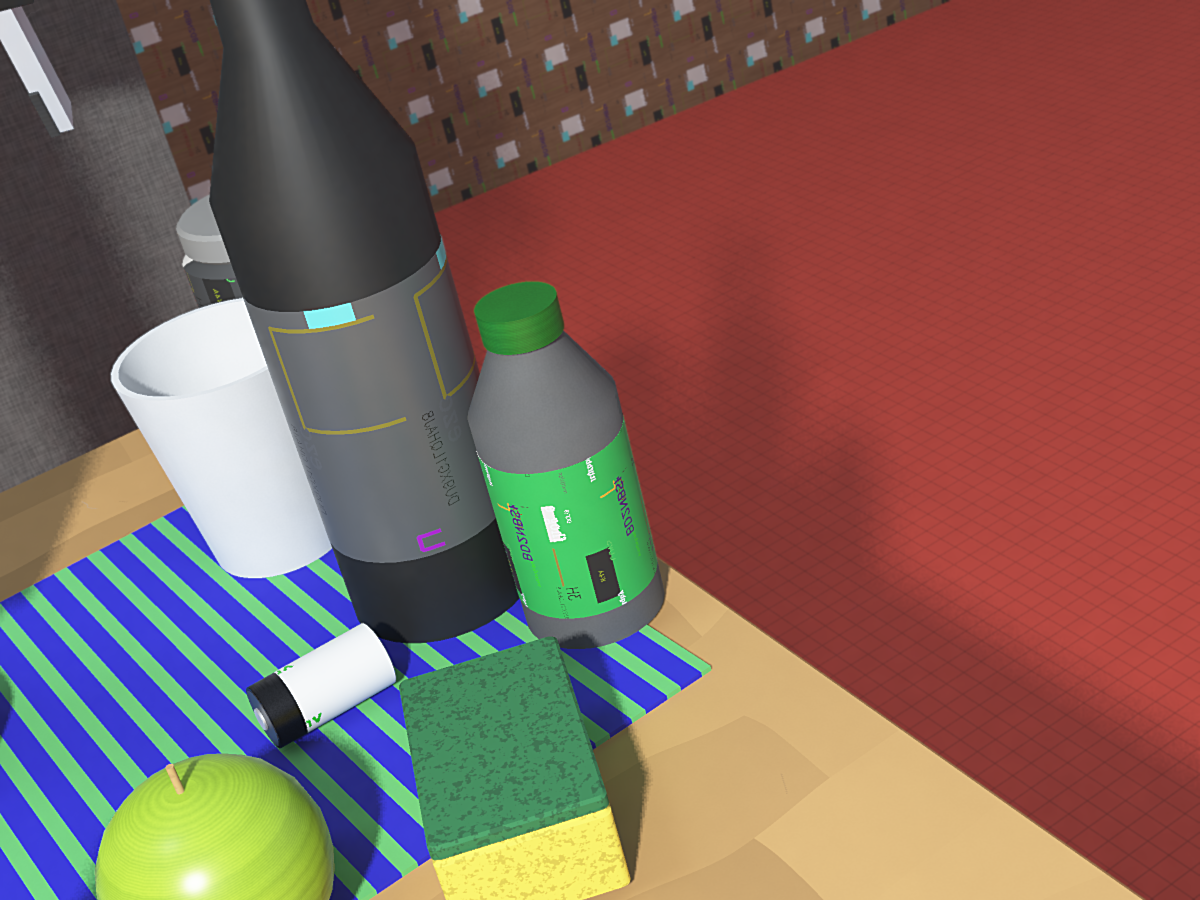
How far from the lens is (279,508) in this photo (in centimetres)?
72.1

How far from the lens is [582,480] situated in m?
0.61

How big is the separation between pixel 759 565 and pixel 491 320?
1.65 metres

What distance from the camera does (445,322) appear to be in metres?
0.63

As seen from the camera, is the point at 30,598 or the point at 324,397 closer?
the point at 324,397

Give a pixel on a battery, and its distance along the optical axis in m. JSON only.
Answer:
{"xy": [321, 685], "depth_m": 0.633}

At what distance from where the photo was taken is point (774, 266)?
2.94 m

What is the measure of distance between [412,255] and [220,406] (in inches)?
4.97

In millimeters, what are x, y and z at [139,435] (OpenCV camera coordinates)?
(-238, -7, 885)

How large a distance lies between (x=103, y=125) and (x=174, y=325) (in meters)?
0.40

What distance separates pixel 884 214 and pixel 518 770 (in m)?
2.59

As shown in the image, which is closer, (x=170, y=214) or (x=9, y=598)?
(x=9, y=598)

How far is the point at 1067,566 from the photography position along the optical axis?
6.846 ft

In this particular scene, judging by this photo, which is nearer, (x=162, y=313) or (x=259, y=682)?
(x=259, y=682)

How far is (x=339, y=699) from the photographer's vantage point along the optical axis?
636 millimetres

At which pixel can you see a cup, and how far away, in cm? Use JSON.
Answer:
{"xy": [223, 439], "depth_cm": 69.4}

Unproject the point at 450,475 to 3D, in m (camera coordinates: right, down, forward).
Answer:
(-0.056, 0.010, 0.645)

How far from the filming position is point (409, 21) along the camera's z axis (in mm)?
3282

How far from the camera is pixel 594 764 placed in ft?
1.76
